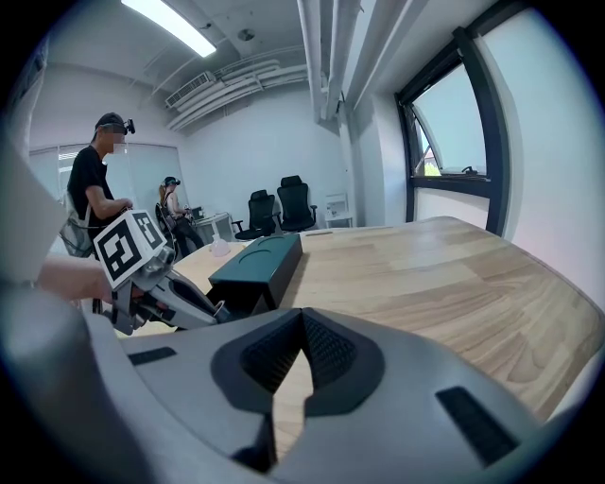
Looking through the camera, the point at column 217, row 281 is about 25.9 cm away.
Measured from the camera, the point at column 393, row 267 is 30.3 cm away.
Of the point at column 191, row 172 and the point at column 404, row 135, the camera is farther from the point at column 191, row 172.
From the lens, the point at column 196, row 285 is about 20.9 cm away.
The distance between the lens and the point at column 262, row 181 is 239.2 cm.
